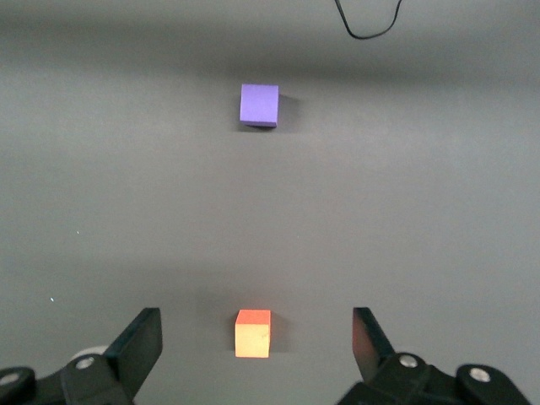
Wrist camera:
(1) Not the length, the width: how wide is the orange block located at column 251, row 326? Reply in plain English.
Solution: The orange block located at column 251, row 326 is roughly 0.061 metres across.
